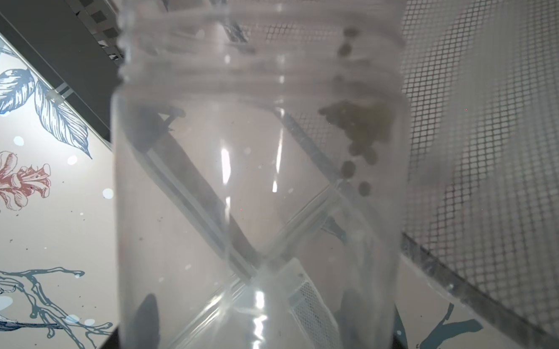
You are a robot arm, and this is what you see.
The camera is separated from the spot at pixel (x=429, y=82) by 17 centimetres.
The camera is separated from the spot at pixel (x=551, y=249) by 12 centimetres.
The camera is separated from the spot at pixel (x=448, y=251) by 14 centimetres.
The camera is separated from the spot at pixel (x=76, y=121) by 34 centimetres.
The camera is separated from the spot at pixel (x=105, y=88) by 20 centimetres.
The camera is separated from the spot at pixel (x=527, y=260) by 12 centimetres.
